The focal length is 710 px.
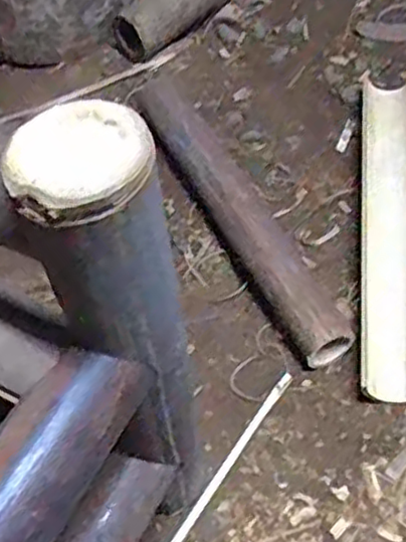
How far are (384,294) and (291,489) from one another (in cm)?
23.8

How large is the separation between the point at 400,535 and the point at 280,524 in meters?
0.115

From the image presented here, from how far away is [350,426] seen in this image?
757 mm

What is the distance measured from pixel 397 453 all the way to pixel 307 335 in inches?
6.09

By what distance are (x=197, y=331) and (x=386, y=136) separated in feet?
1.131

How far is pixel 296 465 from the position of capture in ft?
2.412

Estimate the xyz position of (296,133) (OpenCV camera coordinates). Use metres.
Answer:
(0.134, -0.196, 1.016)

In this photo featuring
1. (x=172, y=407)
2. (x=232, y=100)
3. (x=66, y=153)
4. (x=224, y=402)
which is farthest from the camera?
(x=232, y=100)

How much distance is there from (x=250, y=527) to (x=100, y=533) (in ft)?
0.667

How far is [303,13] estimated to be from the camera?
1124 millimetres

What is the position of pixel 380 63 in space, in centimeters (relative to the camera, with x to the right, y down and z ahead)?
(25.8, -30.0, 103.3)

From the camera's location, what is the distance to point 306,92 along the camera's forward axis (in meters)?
1.047

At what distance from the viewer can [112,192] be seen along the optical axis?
326 millimetres

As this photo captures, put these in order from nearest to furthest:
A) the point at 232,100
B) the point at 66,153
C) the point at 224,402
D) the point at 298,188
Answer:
1. the point at 66,153
2. the point at 224,402
3. the point at 298,188
4. the point at 232,100

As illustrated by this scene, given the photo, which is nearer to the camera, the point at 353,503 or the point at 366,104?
the point at 353,503

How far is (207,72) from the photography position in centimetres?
106.5

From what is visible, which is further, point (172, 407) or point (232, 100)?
point (232, 100)

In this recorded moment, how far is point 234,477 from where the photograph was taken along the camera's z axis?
739 mm

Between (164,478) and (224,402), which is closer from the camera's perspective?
(164,478)

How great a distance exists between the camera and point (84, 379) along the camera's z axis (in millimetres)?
425

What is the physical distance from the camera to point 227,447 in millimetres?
754

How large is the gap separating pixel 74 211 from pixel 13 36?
875 mm

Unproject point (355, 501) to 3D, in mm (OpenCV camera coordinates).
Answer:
(152, 229, 699)
